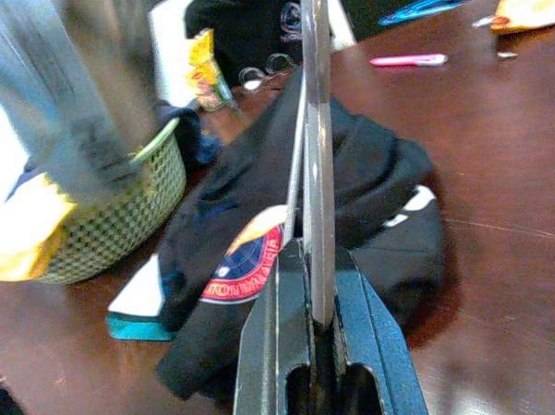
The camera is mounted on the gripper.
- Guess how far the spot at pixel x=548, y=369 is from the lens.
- 5.9 in.
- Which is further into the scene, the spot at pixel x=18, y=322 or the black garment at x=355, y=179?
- The spot at pixel x=18, y=322.
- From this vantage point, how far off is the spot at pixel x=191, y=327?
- 7.7 in.
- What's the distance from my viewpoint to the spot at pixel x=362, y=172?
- 9.3 in.
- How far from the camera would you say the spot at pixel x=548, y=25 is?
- 14.2 in.
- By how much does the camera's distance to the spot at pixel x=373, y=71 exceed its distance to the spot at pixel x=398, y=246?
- 11.8 in.
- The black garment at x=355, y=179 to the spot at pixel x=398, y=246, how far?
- 2.1 in.
